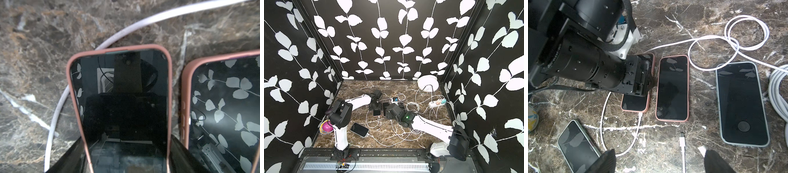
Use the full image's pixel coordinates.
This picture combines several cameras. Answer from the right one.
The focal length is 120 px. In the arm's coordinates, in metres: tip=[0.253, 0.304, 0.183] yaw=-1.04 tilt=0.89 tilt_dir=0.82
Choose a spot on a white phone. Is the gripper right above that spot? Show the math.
White phone: pixel (578, 147)
Going straight down, the gripper lands at: (687, 144)
Offset right in the image ≈ -0.272 m
Offset up in the image ≈ -0.012 m
Image right, in the arm's axes = (cos(yaw), sin(yaw)) = (cos(-1.04), sin(-1.04)) = (0.506, -0.862)
Image up, in the arm's axes = (-sin(yaw), cos(yaw)) = (0.862, 0.506)
Move = offset right × image right + offset up × image up = -0.272 × (0.506, -0.862) + (-0.012) × (0.862, 0.506) = (-0.148, 0.228) m
Target = tip + move = (0.253, 0.304) + (-0.148, 0.228) = (0.105, 0.532) m
Length of the move = √((-0.148)² + 0.228²) = 0.272 m
Lined up (within 0.02 m)? 0.272 ≥ 0.02, so no
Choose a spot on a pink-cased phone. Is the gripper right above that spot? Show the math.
Pink-cased phone: pixel (636, 103)
Going straight down, the gripper lands at: (687, 144)
Offset right in the image ≈ -0.117 m
Offset up in the image ≈ 0.084 m
Image right, in the arm's axes = (cos(yaw), sin(yaw)) = (cos(-1.04), sin(-1.04)) = (0.506, -0.862)
Image up, in the arm's axes = (-sin(yaw), cos(yaw)) = (0.862, 0.506)
Move = offset right × image right + offset up × image up = -0.117 × (0.506, -0.862) + 0.084 × (0.862, 0.506) = (0.013, 0.143) m
Target = tip + move = (0.253, 0.304) + (0.013, 0.143) = (0.266, 0.447) m
Length of the move = √(0.013² + 0.143²) = 0.144 m
Lined up (within 0.02 m)? 0.144 ≥ 0.02, so no
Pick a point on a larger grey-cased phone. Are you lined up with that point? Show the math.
Larger grey-cased phone: pixel (742, 103)
Going straight down, the gripper lands at: (687, 144)
Offset right in the image ≈ 0.109 m
Offset up in the image ≈ 0.068 m
Image right, in the arm's axes = (cos(yaw), sin(yaw)) = (cos(-1.04), sin(-1.04)) = (0.506, -0.862)
Image up, in the arm's axes = (-sin(yaw), cos(yaw)) = (0.862, 0.506)
Move = offset right × image right + offset up × image up = 0.109 × (0.506, -0.862) + 0.068 × (0.862, 0.506) = (0.114, -0.060) m
Target = tip + move = (0.253, 0.304) + (0.114, -0.060) = (0.367, 0.244) m
Length of the move = √(0.114² + (-0.060)²) = 0.129 m
Lined up (within 0.02 m)? 0.129 ≥ 0.02, so no
